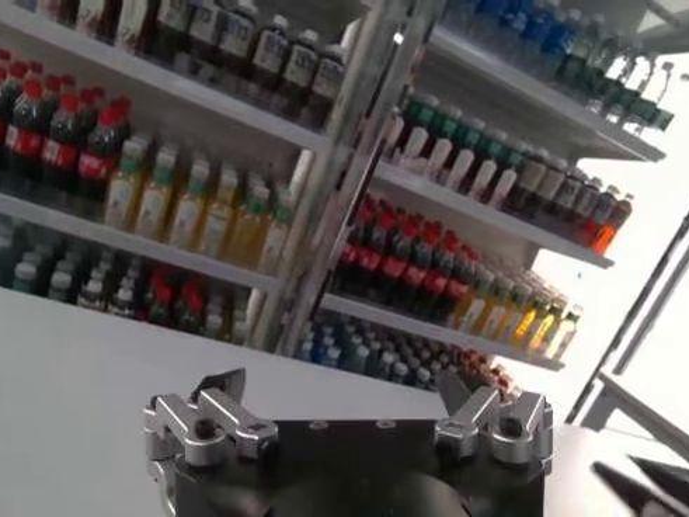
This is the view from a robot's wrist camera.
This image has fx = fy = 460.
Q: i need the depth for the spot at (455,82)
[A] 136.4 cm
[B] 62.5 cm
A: [A]
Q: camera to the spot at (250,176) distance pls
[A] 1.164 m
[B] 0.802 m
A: [A]
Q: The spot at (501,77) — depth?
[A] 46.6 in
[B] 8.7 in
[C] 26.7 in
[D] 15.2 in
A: [A]
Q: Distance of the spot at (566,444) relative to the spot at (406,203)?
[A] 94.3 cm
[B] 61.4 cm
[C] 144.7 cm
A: [A]
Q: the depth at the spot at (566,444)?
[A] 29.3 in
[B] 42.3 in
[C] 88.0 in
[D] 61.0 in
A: [A]
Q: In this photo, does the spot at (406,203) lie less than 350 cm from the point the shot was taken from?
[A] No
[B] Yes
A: [B]
